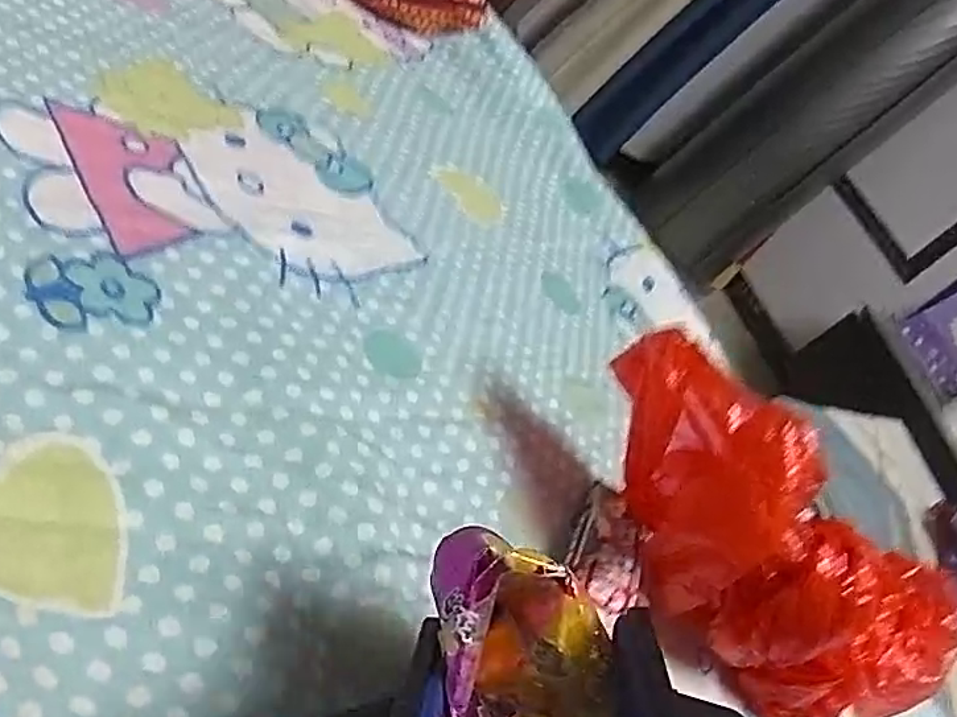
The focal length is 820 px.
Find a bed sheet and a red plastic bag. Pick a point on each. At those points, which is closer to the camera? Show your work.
Bed sheet: at (16, 330), depth ≈ 12.4 cm
Red plastic bag: at (816, 623), depth ≈ 19.7 cm
Depths: 12.4 < 19.7
Closer to the camera: bed sheet
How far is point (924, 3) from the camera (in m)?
1.835
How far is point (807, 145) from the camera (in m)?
2.124
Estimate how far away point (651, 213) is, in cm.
236.7
